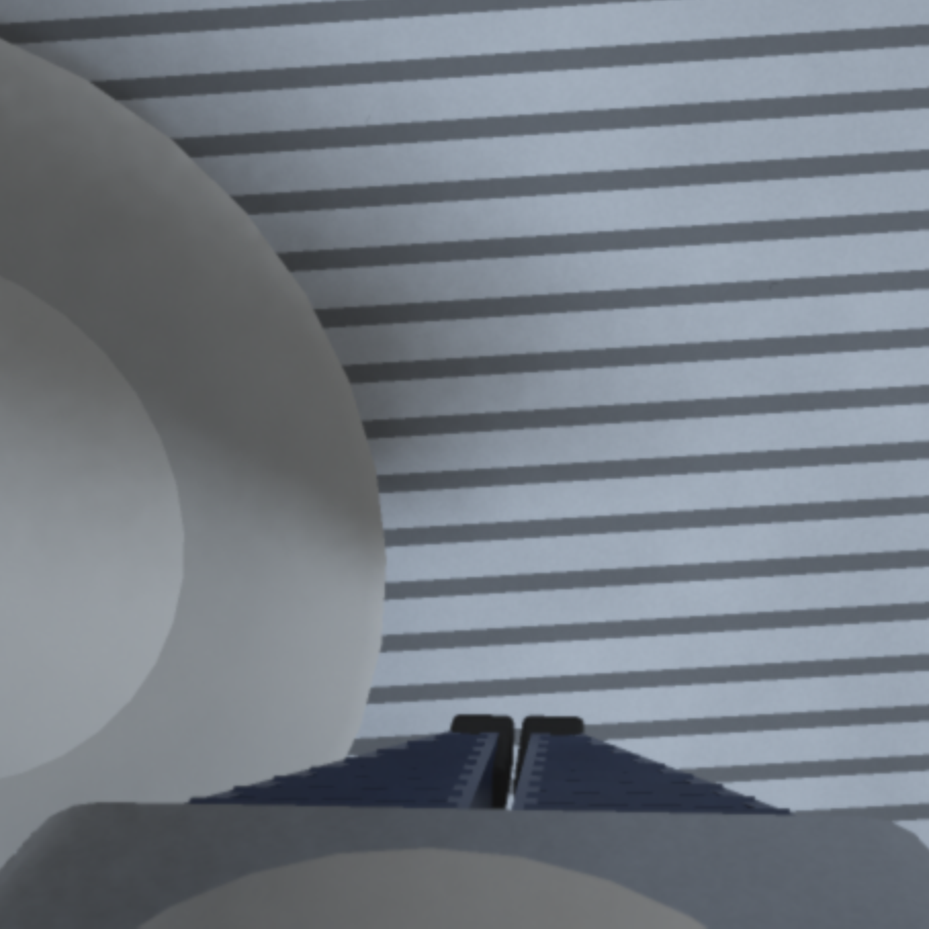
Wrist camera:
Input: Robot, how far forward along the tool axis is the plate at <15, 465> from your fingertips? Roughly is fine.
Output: approx. 5 cm
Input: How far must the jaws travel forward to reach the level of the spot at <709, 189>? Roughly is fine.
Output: approx. 6 cm
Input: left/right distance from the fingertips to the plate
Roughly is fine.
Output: left by 9 cm
